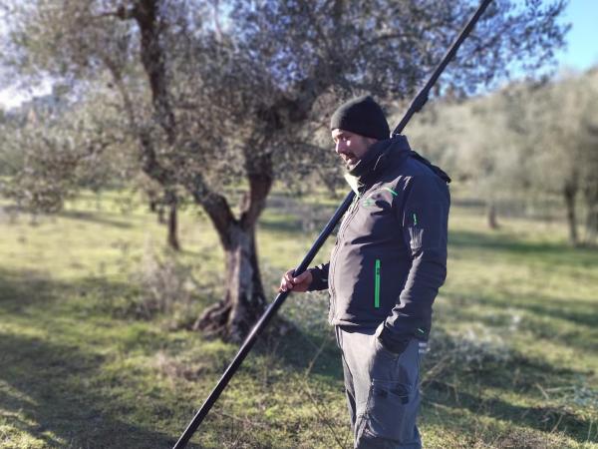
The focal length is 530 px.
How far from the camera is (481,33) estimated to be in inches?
286

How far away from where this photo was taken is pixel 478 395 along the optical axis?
21.8ft

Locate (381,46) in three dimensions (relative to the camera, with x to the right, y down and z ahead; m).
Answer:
(1.08, -2.33, 6.91)

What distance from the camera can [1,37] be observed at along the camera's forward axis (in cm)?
812

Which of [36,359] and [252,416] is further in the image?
[36,359]

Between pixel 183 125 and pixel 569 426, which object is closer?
pixel 569 426

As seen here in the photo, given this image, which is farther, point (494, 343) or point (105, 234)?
point (105, 234)

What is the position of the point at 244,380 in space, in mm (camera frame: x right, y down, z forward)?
(-669, 1921, 6508)

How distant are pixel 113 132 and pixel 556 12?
6301mm

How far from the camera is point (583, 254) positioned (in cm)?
2367

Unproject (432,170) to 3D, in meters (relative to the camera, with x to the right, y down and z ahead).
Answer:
(0.81, -0.33, 3.23)

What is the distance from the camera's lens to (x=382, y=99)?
21.4 ft

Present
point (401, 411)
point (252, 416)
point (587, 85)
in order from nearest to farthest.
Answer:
point (401, 411) → point (252, 416) → point (587, 85)

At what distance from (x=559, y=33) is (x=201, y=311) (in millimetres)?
6933

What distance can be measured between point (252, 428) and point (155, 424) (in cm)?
102

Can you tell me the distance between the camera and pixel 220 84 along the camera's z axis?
22.1 ft

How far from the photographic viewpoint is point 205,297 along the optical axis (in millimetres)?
9883

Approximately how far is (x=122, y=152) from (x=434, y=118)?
6179mm

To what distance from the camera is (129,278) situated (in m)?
11.4

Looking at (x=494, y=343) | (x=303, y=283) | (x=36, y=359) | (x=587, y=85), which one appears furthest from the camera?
(x=587, y=85)

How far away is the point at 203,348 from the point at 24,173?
150 inches

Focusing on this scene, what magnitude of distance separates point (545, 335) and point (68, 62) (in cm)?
1014

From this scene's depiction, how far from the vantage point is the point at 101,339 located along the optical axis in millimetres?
8047
